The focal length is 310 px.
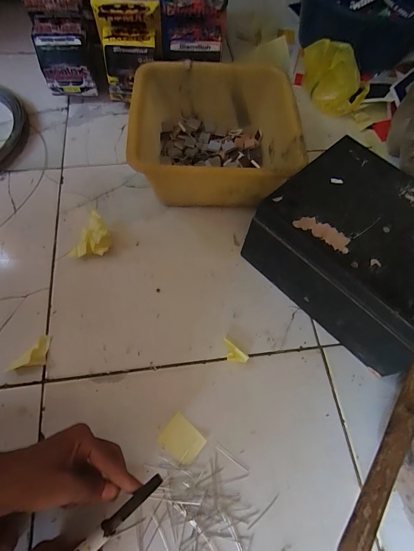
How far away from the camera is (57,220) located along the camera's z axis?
52.7 cm

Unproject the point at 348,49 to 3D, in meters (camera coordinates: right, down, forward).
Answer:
(0.291, -0.465, 0.636)

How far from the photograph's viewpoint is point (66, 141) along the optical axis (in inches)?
23.22

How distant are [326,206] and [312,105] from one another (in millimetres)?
418

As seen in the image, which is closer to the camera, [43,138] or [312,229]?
[312,229]

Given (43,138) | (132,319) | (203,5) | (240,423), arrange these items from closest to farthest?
(240,423)
(132,319)
(203,5)
(43,138)

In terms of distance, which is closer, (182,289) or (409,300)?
(409,300)

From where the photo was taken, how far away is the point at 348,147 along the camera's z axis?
0.46 meters

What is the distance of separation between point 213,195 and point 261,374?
0.29 metres

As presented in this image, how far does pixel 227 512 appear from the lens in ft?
1.21

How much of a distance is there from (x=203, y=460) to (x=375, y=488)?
0.20 m

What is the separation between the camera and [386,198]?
41.9 centimetres

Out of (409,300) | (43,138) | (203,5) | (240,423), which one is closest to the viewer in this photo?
(409,300)

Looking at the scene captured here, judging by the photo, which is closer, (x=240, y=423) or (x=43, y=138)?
(x=240, y=423)

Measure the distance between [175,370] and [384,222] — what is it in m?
0.34

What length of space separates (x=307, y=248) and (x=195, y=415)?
0.26 m

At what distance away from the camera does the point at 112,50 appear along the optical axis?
0.56 meters

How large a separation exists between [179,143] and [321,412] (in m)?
0.51

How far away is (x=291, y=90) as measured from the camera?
1.821ft

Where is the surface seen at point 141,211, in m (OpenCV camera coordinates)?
(-0.116, -0.115, 0.539)

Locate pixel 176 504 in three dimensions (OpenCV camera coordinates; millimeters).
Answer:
(-36, 274, 366)

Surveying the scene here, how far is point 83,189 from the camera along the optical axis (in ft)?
1.84

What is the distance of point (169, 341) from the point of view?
45.0 cm
